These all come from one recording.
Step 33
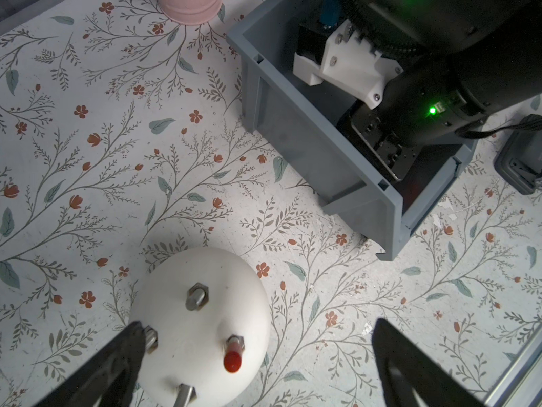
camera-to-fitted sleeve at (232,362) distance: 13.0 cm
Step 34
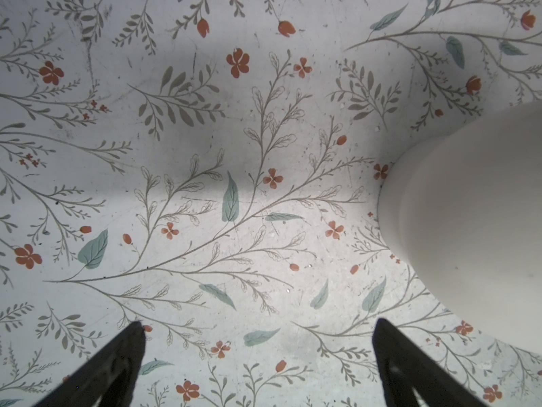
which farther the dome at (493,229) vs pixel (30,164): Pixel (30,164)
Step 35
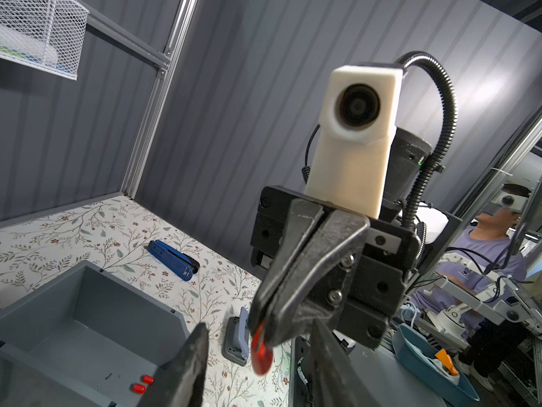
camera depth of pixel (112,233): 62.0 cm
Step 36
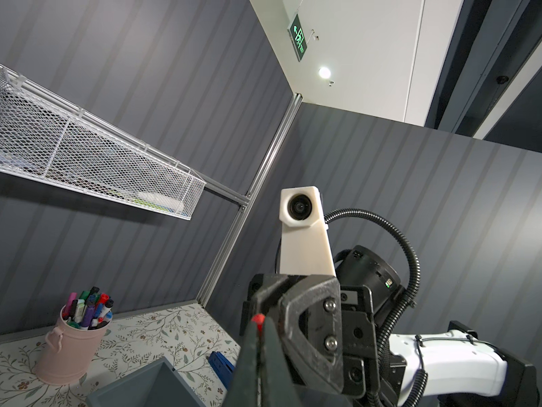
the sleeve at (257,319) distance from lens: 9.3 cm
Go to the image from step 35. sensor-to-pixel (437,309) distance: 126.1 cm
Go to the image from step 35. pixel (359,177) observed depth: 13.8 cm
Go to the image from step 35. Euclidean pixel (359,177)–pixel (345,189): 1.1 cm
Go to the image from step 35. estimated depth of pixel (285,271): 10.6 cm
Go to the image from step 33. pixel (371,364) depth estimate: 27.2 cm
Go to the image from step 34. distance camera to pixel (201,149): 16.6 cm
